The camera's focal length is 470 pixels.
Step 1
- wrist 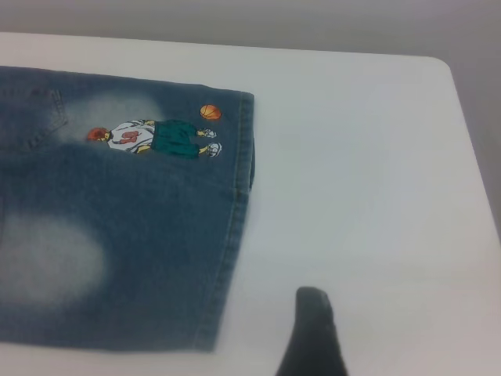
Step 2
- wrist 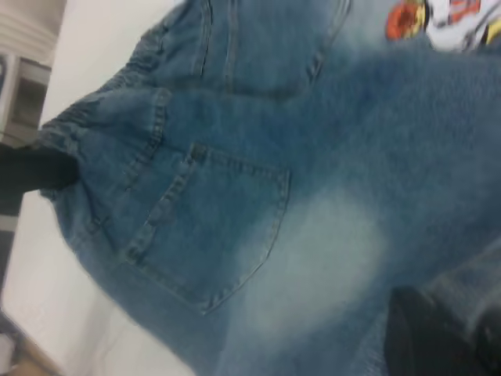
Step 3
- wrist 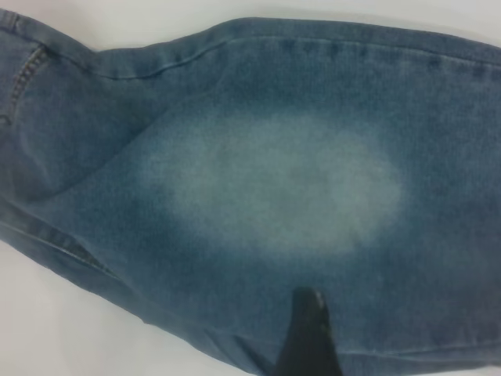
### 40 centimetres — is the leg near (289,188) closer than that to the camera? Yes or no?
yes

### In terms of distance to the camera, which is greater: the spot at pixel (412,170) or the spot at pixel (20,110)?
spot at pixel (20,110)

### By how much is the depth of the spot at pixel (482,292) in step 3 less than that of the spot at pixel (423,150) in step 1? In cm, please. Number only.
33.9

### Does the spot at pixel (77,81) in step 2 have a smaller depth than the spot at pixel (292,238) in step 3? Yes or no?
no

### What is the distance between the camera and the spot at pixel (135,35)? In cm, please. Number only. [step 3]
37.8

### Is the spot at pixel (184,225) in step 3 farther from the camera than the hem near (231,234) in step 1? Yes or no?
no

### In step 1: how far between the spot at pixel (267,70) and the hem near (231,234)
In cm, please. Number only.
30.2

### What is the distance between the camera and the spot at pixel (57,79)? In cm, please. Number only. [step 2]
89.6

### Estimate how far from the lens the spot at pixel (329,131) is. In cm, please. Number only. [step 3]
30.5

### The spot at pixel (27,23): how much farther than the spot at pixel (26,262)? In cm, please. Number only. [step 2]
14.8

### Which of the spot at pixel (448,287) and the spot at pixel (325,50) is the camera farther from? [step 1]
spot at pixel (325,50)

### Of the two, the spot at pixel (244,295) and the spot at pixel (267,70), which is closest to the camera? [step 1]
spot at pixel (244,295)

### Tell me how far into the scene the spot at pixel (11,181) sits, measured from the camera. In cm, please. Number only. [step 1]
56.2

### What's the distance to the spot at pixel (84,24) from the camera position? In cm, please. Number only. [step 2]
86.0

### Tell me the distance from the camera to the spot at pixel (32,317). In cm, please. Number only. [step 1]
46.6

